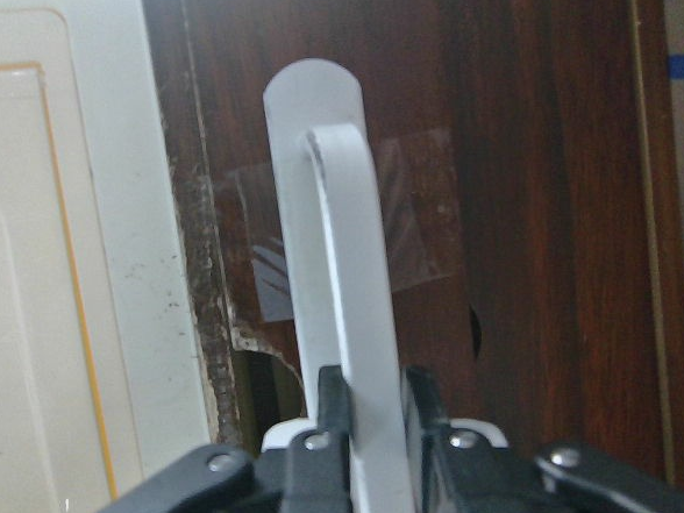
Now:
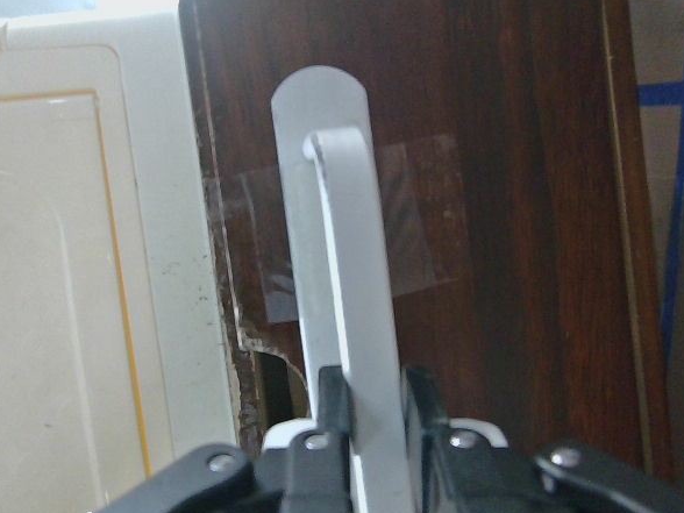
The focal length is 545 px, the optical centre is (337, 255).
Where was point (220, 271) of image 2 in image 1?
[192, 274]
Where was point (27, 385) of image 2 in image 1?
out of view
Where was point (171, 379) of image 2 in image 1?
[139, 397]
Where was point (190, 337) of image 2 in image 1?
[159, 349]
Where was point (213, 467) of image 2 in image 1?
on the gripper
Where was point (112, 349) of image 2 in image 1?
[69, 364]
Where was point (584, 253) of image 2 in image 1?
[605, 246]
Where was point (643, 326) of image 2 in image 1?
[669, 327]
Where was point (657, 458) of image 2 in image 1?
[681, 471]
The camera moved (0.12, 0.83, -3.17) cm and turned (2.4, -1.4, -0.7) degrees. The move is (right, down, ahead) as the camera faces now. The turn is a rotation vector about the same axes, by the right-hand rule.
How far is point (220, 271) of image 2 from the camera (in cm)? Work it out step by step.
In image 1: (192, 274)
Lens distortion: small
With the camera's turn undone = (192, 274) rotated by (-2.4, 1.4, 0.7) degrees = (206, 295)
Disparity in y = 295 - 271 = 24 px
Pixels from centre = 295 - 255 = 40 px
Depth = (focal length * move down - pixels from centre * move ahead) / disparity = (545 * 0.83 - 40 * (-3.17)) / 24 = (452.35 - (-126.8)) / 24 = 579.15 / 24 = 24.1 cm
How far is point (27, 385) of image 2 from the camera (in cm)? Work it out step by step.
In image 1: out of view, so can't triangulate
Estimated depth ~ 24.3 cm
